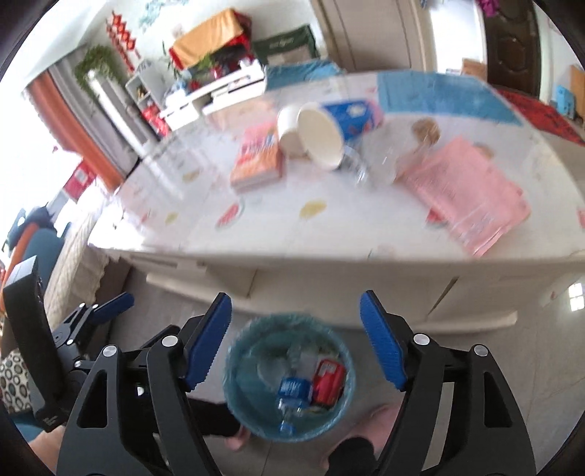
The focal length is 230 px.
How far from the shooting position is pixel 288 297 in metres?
0.609

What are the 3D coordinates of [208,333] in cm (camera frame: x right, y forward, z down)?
(-3.7, 8.5, 4.0)

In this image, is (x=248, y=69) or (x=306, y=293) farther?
(x=248, y=69)

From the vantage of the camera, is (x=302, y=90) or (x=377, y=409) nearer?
(x=377, y=409)

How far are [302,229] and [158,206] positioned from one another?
15.04 inches

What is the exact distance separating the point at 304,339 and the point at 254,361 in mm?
128

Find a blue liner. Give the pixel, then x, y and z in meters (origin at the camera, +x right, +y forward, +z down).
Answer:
(234, 381), at (-0.121, 0.368, 0.282)

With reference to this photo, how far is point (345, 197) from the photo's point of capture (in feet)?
0.901

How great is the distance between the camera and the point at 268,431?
282 millimetres

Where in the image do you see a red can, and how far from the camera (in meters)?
(329,377), 0.389 meters

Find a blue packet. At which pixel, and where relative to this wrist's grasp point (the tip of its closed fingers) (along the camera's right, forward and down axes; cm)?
(351,114), offset (7.4, 13.2, -20.3)

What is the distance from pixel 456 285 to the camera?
28.2 centimetres

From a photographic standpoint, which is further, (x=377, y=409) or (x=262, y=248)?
(x=377, y=409)

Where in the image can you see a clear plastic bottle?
[384, 161]

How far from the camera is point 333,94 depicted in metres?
0.503

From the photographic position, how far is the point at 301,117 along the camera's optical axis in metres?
0.292

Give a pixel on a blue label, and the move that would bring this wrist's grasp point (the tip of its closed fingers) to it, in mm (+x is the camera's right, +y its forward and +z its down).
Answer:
[293,390], offset (-5, 206, 234)

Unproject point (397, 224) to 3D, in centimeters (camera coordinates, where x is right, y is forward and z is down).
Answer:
(11.3, 22.8, -1.6)

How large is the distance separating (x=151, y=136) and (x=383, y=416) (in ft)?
11.524

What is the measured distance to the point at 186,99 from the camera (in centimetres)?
184.2

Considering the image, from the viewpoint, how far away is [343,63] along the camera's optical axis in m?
1.577

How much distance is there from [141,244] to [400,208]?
1.539 ft
